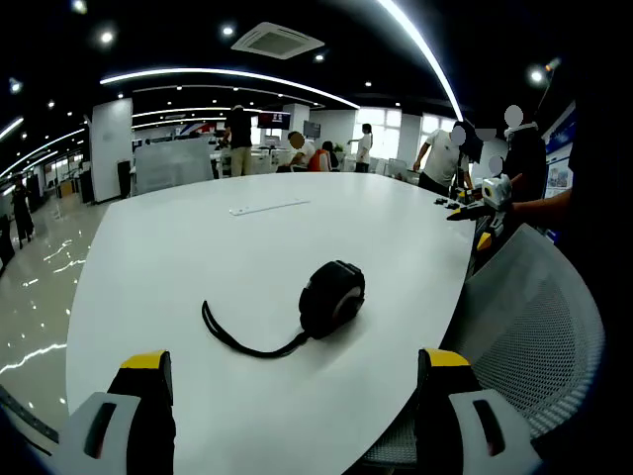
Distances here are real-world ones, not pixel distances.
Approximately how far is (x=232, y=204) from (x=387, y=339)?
61.1 centimetres

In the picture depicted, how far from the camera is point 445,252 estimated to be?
481 mm

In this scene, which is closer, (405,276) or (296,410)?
(296,410)

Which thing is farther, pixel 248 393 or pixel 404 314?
pixel 404 314

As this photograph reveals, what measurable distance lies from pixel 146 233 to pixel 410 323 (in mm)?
628

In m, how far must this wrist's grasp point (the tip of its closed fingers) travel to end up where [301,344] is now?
0.13

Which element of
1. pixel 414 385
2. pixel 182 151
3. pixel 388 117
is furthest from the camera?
pixel 388 117

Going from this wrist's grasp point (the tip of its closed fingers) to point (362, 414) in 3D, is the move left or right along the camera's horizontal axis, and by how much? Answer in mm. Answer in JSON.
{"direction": "right", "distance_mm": 54}

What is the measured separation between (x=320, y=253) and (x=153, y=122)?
8.14 meters

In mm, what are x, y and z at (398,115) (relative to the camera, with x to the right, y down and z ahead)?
(2721, -3961, 4790)

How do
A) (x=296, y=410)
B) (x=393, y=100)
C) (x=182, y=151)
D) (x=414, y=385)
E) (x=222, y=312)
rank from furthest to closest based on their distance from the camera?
(x=393, y=100) → (x=182, y=151) → (x=222, y=312) → (x=414, y=385) → (x=296, y=410)

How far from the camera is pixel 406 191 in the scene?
1.18m

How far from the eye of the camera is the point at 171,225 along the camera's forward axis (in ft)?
1.64

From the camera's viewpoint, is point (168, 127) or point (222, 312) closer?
point (222, 312)

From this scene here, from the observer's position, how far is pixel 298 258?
0.40m

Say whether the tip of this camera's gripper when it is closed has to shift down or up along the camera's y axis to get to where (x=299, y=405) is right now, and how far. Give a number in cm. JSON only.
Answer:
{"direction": "down", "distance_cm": 9.4}

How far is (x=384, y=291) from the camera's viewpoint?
0.33 meters

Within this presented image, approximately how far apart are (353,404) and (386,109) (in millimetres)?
6994

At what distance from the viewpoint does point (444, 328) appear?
0.845 feet

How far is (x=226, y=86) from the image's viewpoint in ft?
13.42

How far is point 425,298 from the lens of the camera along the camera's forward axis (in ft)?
1.05

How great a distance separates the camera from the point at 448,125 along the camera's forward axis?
153.15 inches

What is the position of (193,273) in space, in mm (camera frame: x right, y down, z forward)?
(-198, 41, 333)

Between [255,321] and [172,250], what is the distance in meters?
0.27

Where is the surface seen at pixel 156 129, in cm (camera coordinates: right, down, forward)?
(-506.4, -413.4, 492.9)

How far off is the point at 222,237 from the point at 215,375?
13.10 inches

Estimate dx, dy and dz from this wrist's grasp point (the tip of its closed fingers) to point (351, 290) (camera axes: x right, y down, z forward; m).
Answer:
(0.047, -0.015, 0.109)
